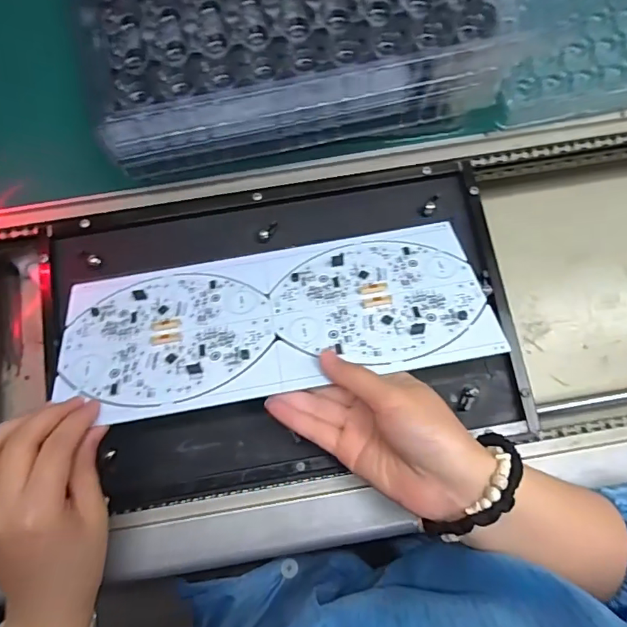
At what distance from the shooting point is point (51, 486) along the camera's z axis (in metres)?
0.282

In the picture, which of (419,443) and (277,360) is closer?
(419,443)

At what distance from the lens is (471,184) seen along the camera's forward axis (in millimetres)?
416

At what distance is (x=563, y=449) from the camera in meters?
0.372

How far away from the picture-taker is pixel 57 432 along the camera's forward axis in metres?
0.296

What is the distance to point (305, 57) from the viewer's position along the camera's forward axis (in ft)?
1.030

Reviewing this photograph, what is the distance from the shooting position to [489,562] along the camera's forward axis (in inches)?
11.30

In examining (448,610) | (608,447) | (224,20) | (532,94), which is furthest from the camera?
(532,94)

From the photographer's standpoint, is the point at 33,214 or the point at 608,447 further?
the point at 33,214

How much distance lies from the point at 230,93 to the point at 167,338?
17.6 cm

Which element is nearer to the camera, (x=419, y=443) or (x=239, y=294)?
(x=419, y=443)

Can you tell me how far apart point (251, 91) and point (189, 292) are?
0.160 metres

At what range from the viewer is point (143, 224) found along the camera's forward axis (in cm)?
41.7

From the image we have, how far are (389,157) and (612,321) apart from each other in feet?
0.955

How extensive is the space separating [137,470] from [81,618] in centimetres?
10.2

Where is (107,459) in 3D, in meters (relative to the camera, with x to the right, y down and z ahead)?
(-0.156, 0.110, 0.370)

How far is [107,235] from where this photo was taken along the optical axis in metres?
0.410

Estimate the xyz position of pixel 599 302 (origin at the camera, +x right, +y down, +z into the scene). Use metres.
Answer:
(0.295, -0.011, 0.506)

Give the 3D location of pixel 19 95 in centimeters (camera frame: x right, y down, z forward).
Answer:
(-26.6, -19.7, 44.4)

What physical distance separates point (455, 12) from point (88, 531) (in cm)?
39.8

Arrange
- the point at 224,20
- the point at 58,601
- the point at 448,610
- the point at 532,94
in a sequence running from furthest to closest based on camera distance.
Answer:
the point at 532,94 → the point at 224,20 → the point at 58,601 → the point at 448,610

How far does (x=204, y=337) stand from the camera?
14.30 inches

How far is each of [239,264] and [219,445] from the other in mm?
147
